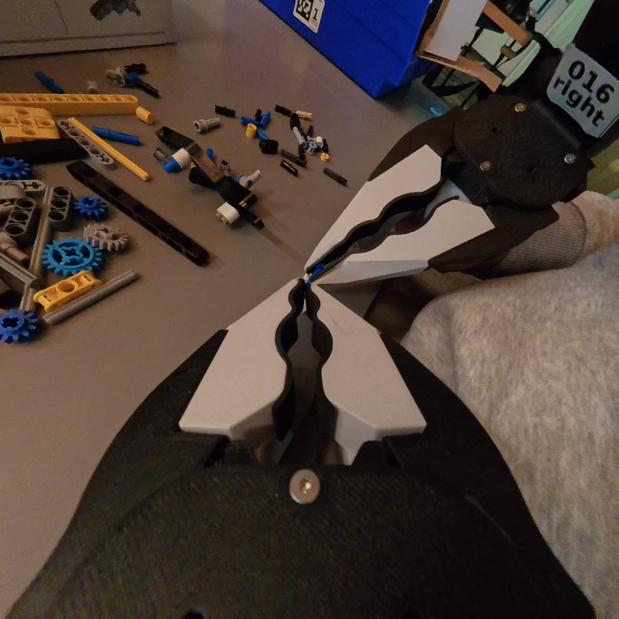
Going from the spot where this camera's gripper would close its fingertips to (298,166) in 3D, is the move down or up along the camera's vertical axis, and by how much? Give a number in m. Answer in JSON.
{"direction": "up", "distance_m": 0.112}

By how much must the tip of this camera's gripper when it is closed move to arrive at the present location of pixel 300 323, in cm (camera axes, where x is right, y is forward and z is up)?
(-0.6, 0.9, -2.3)

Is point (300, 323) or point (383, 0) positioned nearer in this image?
point (300, 323)

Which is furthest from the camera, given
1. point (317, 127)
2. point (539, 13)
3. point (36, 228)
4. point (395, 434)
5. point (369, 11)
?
point (539, 13)

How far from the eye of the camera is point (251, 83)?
25.9 centimetres

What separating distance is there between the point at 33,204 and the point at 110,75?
0.13 metres

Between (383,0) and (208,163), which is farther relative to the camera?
(383,0)

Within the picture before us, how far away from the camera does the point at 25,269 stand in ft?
0.36

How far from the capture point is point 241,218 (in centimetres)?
17.9

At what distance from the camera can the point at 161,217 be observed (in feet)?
0.48

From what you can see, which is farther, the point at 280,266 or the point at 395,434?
the point at 280,266

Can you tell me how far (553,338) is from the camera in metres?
0.12

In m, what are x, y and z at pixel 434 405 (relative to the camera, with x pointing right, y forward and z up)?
(0.034, 0.070, -0.026)

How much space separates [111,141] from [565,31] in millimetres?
5404

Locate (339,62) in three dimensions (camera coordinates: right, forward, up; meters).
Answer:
(0.041, 0.353, 0.337)

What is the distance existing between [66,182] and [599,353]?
27.4cm

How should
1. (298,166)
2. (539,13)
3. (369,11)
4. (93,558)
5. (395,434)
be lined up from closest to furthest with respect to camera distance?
(93,558) → (395,434) → (298,166) → (369,11) → (539,13)

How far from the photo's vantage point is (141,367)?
11.9 cm

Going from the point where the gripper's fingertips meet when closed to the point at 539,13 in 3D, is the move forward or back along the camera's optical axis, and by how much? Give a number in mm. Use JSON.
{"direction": "forward", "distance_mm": 2864}

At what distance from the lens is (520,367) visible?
0.12m

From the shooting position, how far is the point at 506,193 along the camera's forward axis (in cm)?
13.9

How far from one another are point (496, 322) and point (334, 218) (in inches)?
5.45

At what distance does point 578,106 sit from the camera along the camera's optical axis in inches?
5.13

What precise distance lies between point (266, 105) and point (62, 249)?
22.8 cm

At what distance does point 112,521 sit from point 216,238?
0.477 feet

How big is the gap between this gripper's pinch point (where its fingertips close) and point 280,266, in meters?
0.03

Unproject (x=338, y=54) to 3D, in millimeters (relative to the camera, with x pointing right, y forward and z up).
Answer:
(40, 348, 342)
